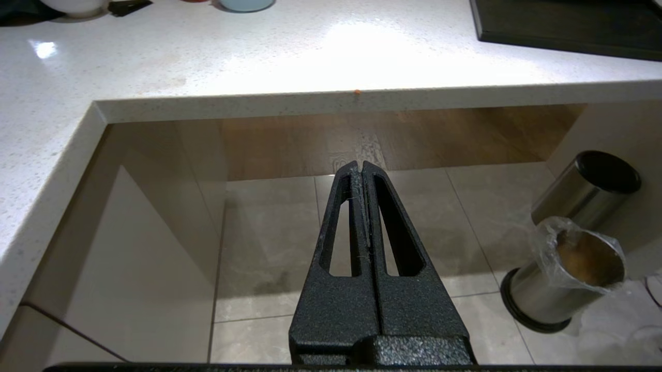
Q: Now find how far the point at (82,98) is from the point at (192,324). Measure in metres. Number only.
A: 0.588
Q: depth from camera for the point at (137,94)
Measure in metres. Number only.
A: 0.405
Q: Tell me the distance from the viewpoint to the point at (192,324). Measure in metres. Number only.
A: 0.801
